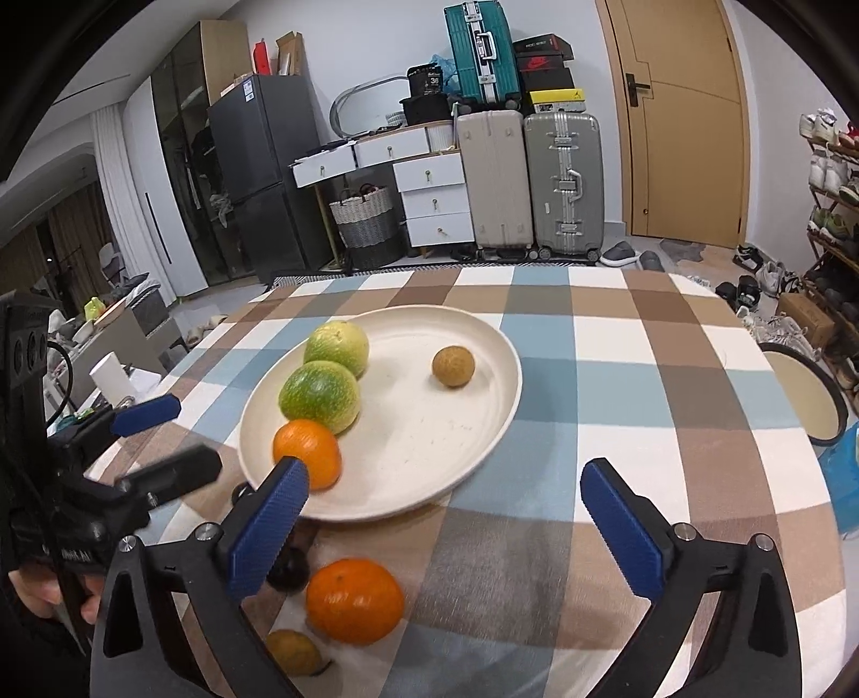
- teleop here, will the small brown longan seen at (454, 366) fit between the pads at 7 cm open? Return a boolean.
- true
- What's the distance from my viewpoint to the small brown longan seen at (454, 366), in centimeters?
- 24.4 cm
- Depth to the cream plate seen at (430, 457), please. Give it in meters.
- 0.210 m
